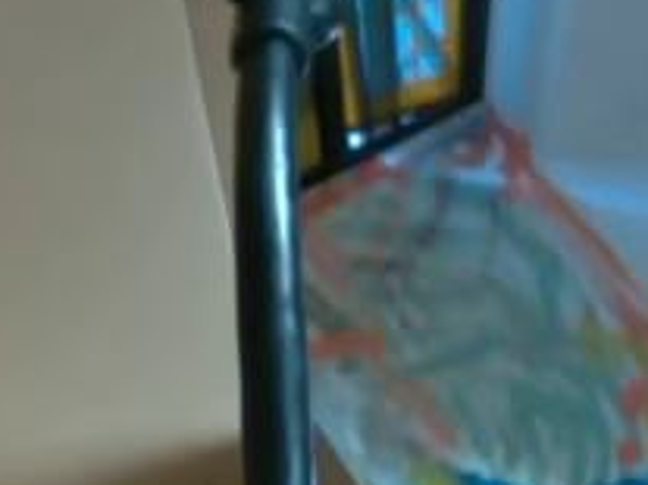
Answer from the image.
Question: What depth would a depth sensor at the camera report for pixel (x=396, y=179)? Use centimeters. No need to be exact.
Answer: 295 centimetres.

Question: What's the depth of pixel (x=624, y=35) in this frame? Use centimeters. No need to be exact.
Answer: 270 centimetres.

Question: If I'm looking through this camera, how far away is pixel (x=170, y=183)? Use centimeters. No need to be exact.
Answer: 71 centimetres.

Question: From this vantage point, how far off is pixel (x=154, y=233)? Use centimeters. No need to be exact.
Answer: 74 centimetres.

